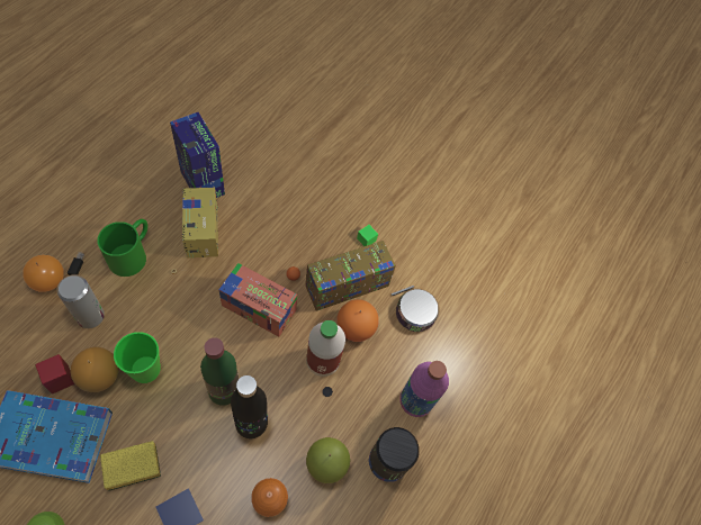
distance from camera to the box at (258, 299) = 1.2 m
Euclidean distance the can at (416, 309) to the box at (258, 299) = 0.3 m
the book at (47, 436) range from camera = 1.1 m
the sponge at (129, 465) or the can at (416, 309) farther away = the can
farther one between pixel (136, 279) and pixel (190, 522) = pixel (136, 279)
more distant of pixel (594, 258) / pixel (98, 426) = pixel (594, 258)
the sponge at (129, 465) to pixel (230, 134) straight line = 0.8 m
